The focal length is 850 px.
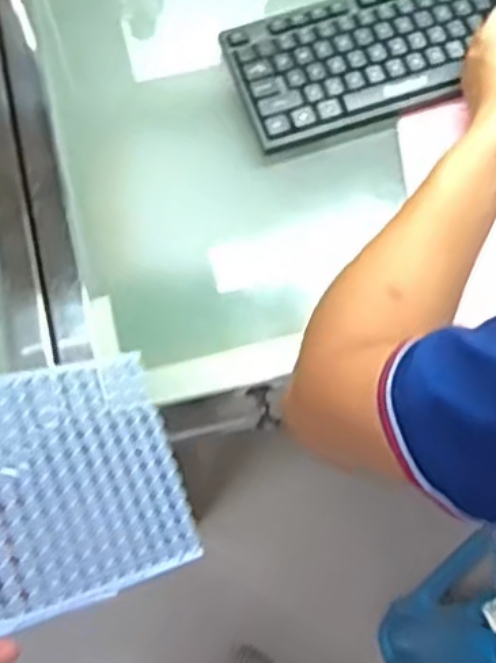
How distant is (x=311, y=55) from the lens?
734mm

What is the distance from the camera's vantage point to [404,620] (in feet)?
4.162

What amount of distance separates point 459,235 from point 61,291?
316 millimetres

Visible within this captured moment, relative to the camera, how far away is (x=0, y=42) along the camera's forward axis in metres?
0.762

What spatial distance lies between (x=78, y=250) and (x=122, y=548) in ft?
1.062

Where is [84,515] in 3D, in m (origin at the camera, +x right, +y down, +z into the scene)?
(-0.082, 0.092, 0.429)

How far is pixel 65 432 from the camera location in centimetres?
43.9

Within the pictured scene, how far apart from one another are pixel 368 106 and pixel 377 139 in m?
0.030

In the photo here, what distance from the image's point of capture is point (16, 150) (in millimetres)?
730

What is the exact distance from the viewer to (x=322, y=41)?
738 mm

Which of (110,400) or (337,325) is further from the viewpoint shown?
(337,325)

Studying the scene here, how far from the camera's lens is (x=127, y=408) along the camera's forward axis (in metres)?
0.466

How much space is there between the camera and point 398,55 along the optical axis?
2.411 ft

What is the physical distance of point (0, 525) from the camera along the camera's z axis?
401 mm

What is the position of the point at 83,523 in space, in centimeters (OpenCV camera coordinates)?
(-8.2, 9.6, 42.7)

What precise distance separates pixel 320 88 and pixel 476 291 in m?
0.218

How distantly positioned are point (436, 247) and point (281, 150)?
0.590ft

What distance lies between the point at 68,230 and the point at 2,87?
0.156 metres

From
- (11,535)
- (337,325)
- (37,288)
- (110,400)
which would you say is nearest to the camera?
(11,535)

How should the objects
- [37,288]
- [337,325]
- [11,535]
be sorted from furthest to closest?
[37,288] → [337,325] → [11,535]

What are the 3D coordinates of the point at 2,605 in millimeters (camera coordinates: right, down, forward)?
(-112, 124, 390)

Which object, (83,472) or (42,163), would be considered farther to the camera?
(42,163)
